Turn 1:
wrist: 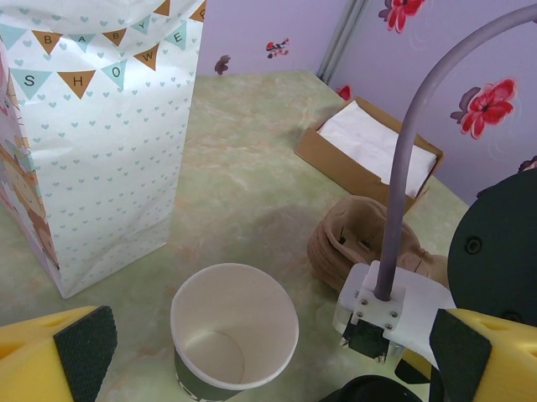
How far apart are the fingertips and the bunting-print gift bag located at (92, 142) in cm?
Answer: 16.9 cm
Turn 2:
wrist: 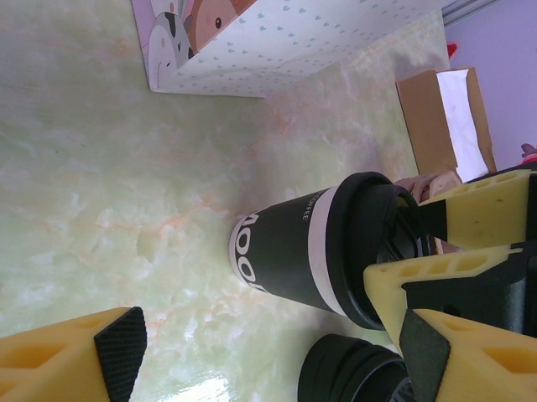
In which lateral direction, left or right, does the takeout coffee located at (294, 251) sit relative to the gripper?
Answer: right
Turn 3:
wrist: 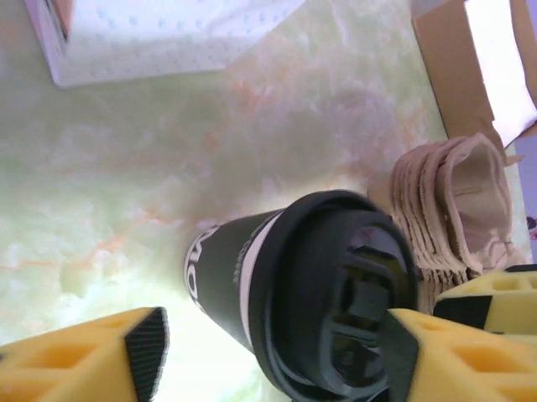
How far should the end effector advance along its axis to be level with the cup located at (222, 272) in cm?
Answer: 4.8 cm
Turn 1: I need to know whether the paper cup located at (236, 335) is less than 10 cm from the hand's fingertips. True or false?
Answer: false
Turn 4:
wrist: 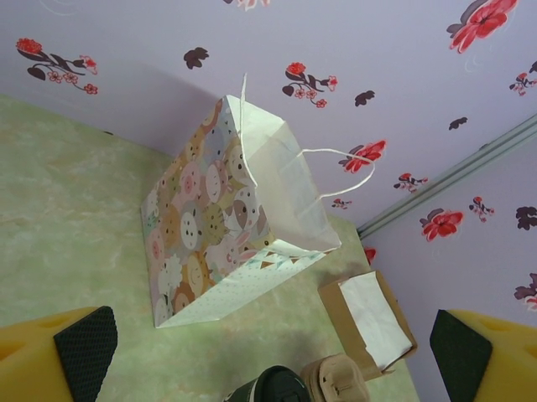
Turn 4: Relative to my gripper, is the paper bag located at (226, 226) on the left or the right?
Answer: left
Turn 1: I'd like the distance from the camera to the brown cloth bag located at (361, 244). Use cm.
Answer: 40.3 cm
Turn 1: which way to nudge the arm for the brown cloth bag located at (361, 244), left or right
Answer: right
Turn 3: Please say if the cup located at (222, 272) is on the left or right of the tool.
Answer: left
